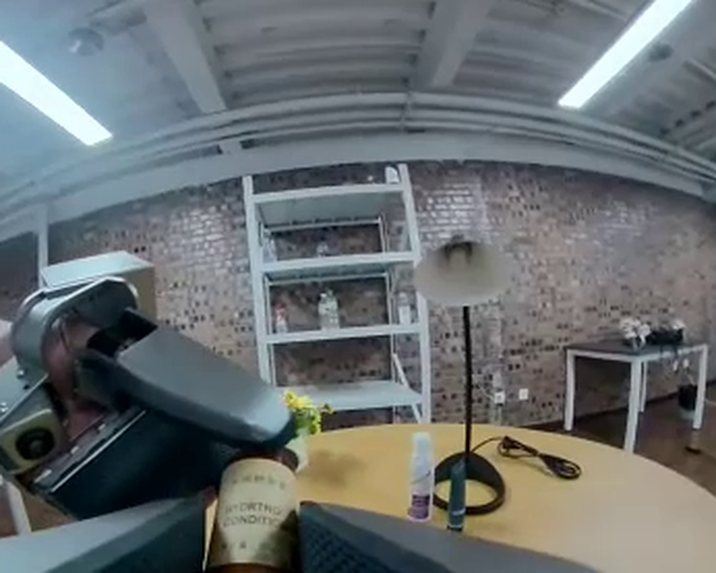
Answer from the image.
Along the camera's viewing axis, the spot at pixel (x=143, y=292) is 0.5 feet out.
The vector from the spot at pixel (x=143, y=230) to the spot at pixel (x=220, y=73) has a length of 4.8 feet.
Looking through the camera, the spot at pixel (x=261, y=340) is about 5.6 feet away.
